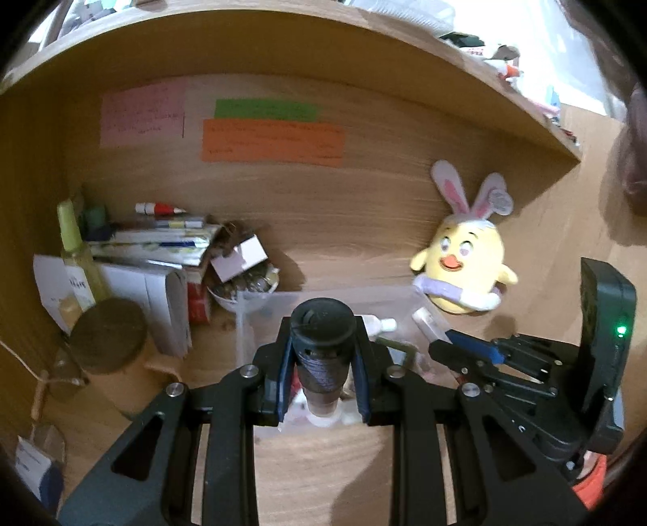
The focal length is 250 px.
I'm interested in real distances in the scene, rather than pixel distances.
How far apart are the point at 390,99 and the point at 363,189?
0.159 meters

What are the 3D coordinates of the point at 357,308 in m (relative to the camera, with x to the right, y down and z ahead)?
(0.049, 0.066, 0.348)

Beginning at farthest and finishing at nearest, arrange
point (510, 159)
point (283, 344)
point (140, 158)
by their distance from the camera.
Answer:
point (510, 159), point (140, 158), point (283, 344)

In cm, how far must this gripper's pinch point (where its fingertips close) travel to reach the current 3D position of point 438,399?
7.5

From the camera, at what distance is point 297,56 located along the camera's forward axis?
185 mm

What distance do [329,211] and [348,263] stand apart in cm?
11.3

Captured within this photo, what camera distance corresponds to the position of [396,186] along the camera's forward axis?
40.4 cm

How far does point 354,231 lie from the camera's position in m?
0.430

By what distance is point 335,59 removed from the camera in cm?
18.1

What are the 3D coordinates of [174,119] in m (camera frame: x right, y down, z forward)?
(-0.207, -0.197, 0.257)

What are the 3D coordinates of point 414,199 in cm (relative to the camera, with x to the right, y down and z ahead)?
(16.8, -11.4, 42.7)

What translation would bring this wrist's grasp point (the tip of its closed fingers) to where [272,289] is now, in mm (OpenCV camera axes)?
(-71, 4, 215)

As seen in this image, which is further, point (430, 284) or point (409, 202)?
point (409, 202)

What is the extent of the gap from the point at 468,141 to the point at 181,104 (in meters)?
0.496

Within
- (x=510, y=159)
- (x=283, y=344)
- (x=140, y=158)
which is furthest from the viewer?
(x=510, y=159)

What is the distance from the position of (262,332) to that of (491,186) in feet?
1.558

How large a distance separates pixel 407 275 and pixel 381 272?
0.220 feet

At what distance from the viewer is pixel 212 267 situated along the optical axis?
0.325 m

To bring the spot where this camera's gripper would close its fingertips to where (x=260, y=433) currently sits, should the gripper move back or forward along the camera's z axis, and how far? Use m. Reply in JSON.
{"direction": "forward", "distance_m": 0.065}

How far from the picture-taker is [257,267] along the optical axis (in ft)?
1.198

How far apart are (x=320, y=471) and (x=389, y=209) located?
40.6 centimetres

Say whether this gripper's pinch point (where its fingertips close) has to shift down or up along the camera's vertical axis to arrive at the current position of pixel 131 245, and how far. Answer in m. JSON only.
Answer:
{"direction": "up", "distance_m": 0.054}

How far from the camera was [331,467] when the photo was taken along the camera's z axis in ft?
0.613

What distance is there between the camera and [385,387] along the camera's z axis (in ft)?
0.242

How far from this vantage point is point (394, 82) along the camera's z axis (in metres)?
0.233

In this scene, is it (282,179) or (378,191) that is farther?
(378,191)

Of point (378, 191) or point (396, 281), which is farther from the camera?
point (396, 281)
